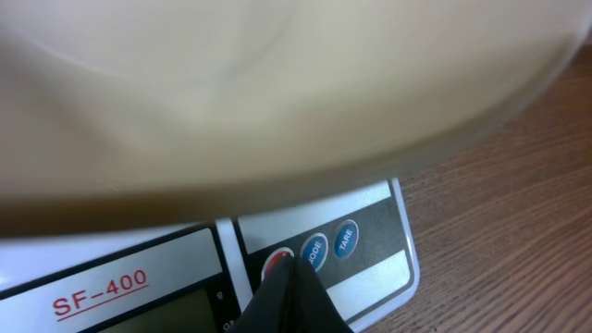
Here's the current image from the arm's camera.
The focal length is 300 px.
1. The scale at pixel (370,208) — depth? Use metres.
Approximately 0.123 metres.
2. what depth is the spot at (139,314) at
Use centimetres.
Approximately 8.6 centimetres.
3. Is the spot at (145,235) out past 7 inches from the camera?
No.
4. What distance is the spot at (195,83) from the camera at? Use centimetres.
Approximately 9.5 centimetres.
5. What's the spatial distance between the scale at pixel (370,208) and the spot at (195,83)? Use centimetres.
Approximately 8.1 centimetres.
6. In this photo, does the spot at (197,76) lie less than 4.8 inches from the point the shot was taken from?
Yes.
